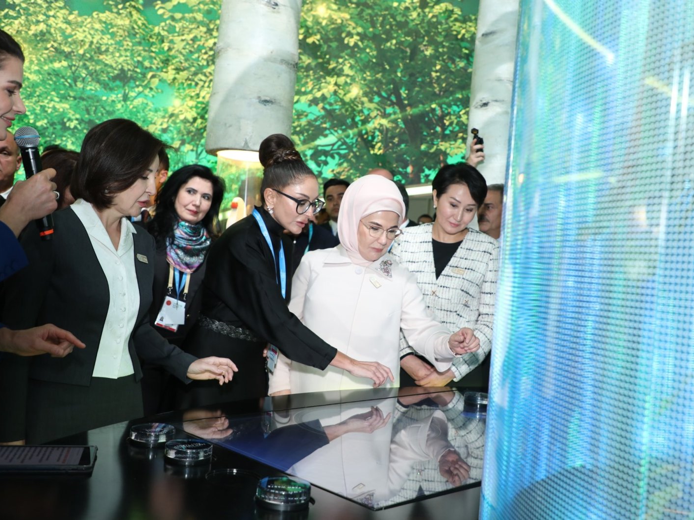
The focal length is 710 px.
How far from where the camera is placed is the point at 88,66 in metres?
12.9

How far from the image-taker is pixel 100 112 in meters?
13.1

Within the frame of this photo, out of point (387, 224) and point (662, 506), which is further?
point (387, 224)

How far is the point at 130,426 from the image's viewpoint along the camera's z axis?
162cm

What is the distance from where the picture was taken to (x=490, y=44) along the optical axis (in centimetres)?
551

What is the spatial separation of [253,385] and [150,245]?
829 mm

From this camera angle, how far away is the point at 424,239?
3.46 metres

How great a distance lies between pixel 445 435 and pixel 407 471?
0.41m

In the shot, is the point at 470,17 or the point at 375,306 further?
the point at 470,17

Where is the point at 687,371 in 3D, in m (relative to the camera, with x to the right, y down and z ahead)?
(0.28, 0.09, 0.58)

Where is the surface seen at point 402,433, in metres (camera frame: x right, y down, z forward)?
(0.14, 0.43, 1.74)

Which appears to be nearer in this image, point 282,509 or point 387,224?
point 282,509

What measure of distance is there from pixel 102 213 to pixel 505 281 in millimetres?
1588

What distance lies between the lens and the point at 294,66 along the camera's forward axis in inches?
182

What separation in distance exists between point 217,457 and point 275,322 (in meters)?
1.17

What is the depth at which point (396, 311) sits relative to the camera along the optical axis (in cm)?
267

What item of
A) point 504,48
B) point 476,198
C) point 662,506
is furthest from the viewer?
point 504,48

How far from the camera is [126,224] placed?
2.29 m

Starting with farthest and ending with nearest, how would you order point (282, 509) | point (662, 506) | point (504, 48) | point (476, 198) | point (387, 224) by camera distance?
point (504, 48), point (476, 198), point (387, 224), point (282, 509), point (662, 506)

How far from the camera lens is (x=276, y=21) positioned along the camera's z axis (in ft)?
14.5

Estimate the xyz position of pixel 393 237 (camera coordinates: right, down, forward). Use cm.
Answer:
(17, -8, 265)

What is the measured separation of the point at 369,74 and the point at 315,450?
41.9ft

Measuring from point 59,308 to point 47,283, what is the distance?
9 centimetres
